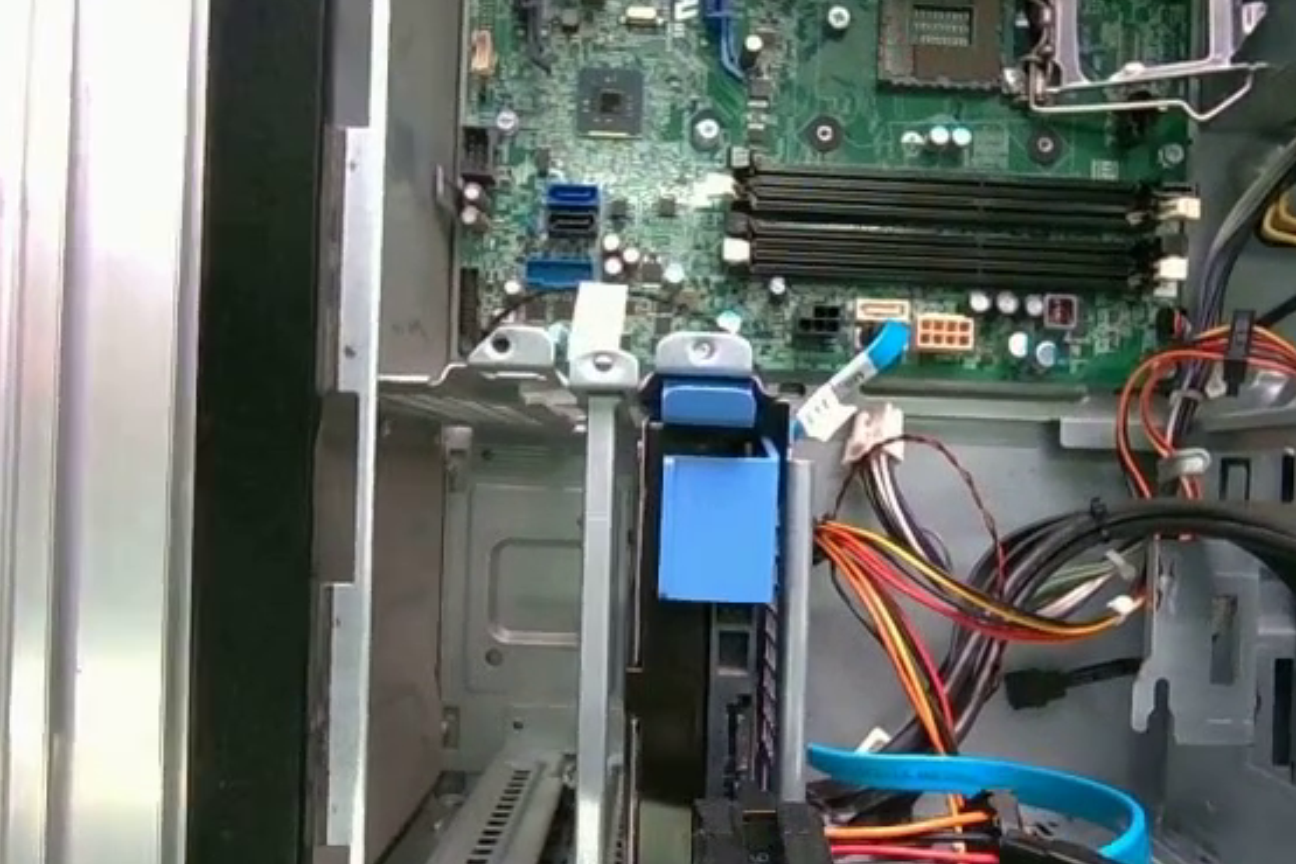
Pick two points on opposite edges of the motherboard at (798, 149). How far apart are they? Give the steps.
Real size ≈ 24.0 cm
Endpoints: (463, 149), (1185, 149)
Apparent size = 1185 − 463 = 722 px
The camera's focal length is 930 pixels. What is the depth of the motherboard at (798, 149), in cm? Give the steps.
Distance = focal length × real size / apparent size = 930 × 24.0 / 722 = 30.9 cm
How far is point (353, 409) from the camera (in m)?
0.16
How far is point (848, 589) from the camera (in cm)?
26.5
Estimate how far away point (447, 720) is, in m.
0.31
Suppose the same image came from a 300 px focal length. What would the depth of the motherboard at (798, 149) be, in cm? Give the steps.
Distance = focal length × real size / apparent size = 300 × 24.0 / 722 = 10.0 cm
